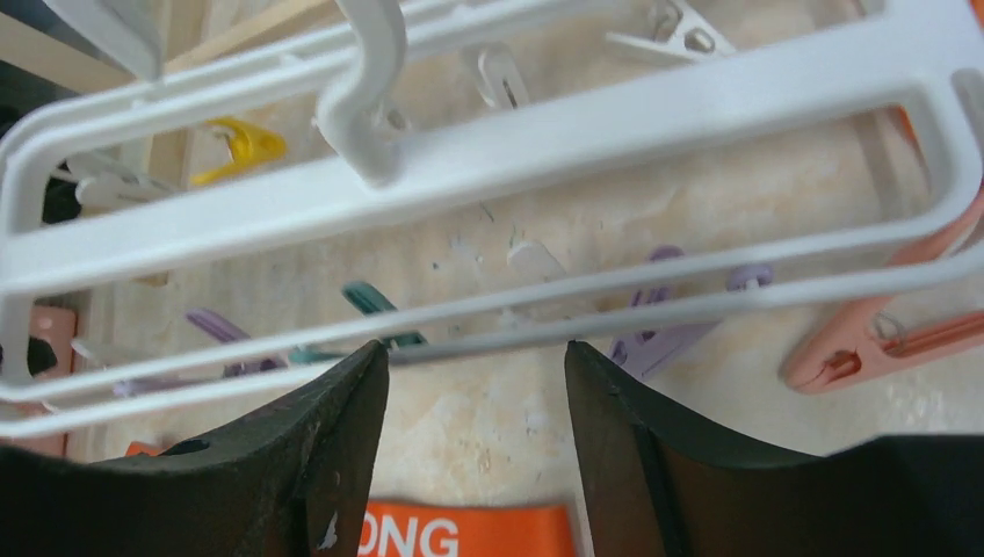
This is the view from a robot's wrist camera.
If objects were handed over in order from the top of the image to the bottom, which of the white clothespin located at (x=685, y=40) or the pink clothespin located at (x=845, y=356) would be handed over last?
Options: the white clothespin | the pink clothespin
the pink clothespin
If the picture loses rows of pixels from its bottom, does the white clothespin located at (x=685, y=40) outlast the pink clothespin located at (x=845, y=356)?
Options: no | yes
yes
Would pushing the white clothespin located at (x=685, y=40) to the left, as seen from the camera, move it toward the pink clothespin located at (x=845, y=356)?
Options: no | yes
no
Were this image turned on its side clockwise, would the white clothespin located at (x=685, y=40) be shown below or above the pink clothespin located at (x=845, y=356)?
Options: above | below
above
